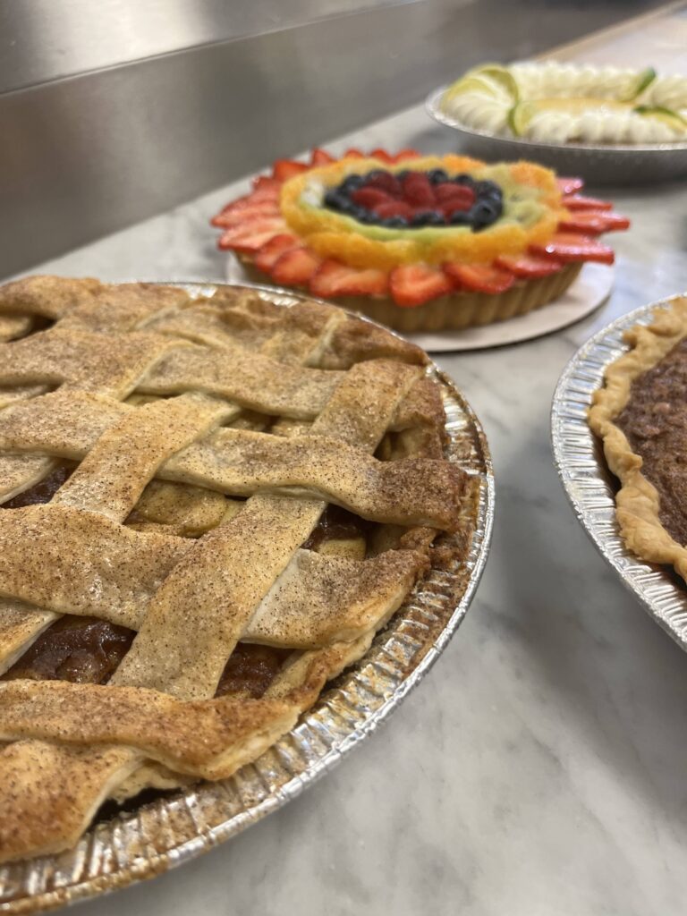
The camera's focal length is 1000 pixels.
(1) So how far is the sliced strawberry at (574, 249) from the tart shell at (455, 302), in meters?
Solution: 0.084 m
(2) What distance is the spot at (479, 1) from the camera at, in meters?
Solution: 1.009 m
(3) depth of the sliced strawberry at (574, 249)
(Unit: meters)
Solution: 0.625 m
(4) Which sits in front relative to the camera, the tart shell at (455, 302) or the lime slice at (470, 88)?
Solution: The tart shell
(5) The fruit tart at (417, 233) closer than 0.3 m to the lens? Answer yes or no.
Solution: No
